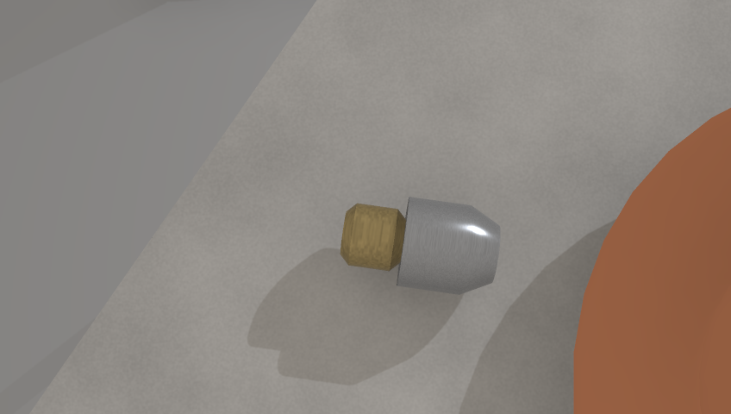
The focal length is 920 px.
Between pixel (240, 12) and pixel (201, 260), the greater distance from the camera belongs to pixel (240, 12).
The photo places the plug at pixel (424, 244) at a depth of 204 millimeters.
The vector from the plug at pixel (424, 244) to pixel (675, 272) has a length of 59 millimeters.
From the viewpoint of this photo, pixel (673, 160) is 210 millimeters away.
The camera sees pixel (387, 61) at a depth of 234 millimeters.
